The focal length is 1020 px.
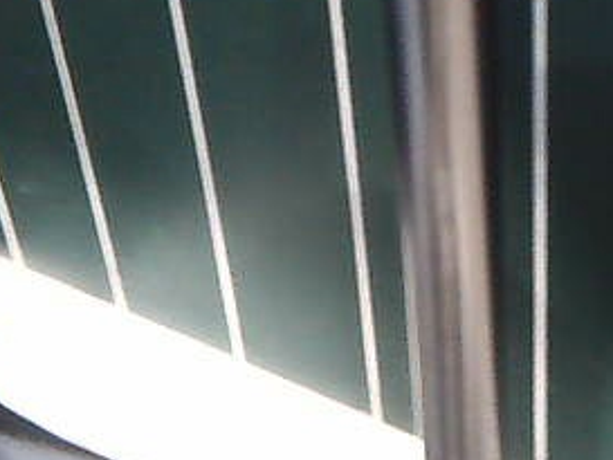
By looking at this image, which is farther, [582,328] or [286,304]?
[286,304]

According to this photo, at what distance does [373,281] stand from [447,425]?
0.132 meters

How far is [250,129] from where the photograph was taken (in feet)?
1.328

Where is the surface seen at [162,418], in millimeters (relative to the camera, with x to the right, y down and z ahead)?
(-64, 86, 486)

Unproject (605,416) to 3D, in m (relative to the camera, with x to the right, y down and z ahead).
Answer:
(0.104, 0.066, 0.350)

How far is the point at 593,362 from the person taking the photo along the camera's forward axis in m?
0.341

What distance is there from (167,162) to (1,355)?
0.560 feet

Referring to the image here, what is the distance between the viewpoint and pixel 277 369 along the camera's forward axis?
1.560ft

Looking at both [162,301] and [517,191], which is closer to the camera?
[517,191]

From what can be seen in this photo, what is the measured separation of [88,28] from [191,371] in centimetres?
16.3

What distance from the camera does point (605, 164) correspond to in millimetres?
299

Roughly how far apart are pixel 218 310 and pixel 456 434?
0.225m

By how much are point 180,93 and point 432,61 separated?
0.226 meters

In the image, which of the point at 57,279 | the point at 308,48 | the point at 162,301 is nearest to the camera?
the point at 308,48

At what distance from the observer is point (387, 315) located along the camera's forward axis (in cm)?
40.4

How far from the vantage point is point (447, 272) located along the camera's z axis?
0.246m

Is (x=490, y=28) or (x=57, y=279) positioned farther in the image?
(x=57, y=279)

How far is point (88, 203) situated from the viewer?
1.681 feet

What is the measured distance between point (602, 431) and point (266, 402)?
163 millimetres

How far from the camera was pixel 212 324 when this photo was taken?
1.621ft

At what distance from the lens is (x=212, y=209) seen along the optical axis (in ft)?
1.471

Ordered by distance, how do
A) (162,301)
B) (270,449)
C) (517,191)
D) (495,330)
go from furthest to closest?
(162,301)
(270,449)
(517,191)
(495,330)

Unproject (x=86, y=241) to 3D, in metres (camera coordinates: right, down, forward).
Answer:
(-0.108, 0.005, 0.532)
